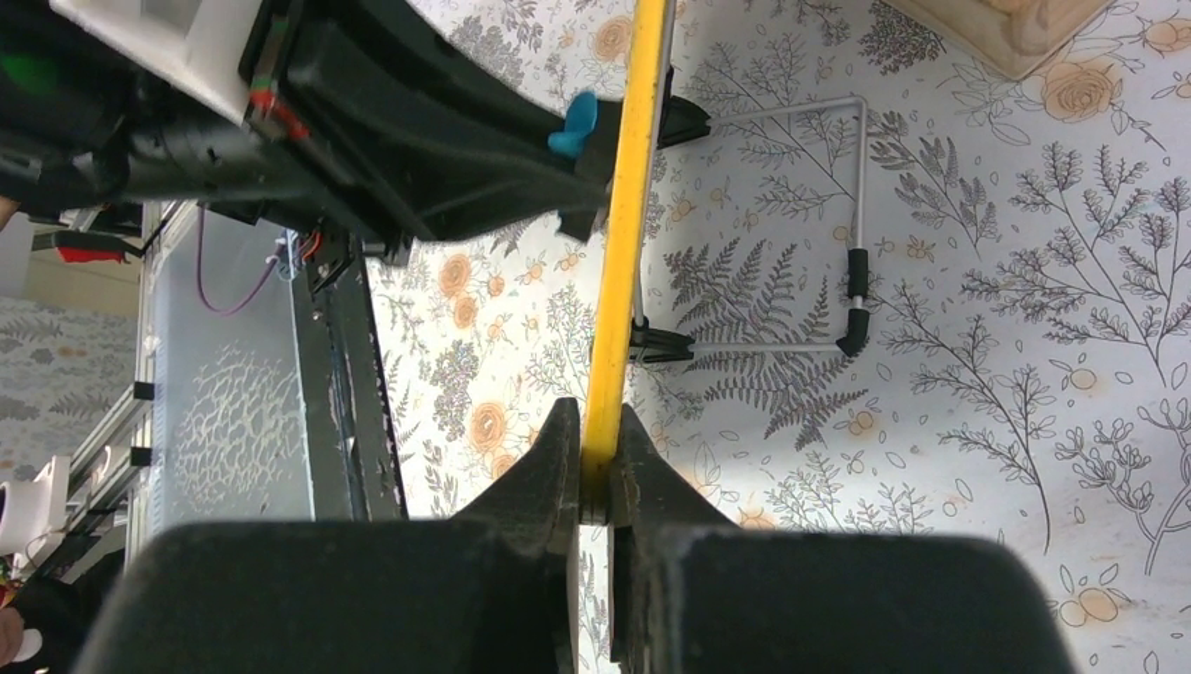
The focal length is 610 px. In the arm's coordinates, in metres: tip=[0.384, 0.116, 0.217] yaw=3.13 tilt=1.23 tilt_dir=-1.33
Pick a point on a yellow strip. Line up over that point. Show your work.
Yellow strip: at (622, 230)
Going straight down, the gripper lands at: (839, 466)
Error right in the image ≈ 0.031 m, ignoring height (the point only appears left of the landing spot because of the viewpoint)
Error up in the image ≈ 0.027 m
Image right, in the arm's axes = (cos(yaw), sin(yaw)) = (cos(3.13), sin(3.13)) = (-1.000, 0.012)
Image up, in the arm's axes = (-sin(yaw), cos(yaw)) = (-0.012, -1.000)
Move = error right × image right + error up × image up = 0.031 × (-1.000, 0.012) + 0.027 × (-0.012, -1.000) = (-0.031, -0.027) m
New position = tip + move = (0.384, 0.116) + (-0.031, -0.027) = (0.353, 0.089) m
Length of the move = √((-0.031)² + (-0.027)²) = 0.041 m
Lined up already (within 0.02 m)? 0.041 ≥ 0.02, so no
